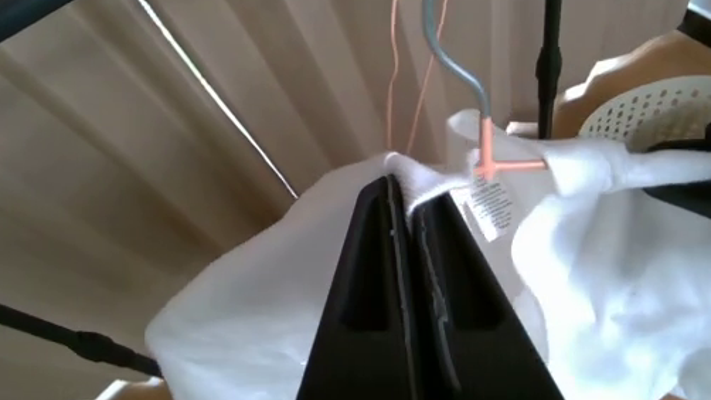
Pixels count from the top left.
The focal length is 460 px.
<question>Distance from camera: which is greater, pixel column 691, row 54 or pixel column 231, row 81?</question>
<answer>pixel column 691, row 54</answer>
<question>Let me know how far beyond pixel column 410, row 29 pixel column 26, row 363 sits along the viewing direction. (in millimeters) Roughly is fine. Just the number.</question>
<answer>172</answer>
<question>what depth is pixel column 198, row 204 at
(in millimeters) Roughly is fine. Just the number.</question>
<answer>1095</answer>
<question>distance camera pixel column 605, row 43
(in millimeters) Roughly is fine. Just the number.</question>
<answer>1429</answer>
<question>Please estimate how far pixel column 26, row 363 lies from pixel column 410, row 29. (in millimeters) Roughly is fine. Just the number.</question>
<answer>1277</answer>
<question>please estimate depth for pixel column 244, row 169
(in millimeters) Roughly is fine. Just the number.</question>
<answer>1086</answer>
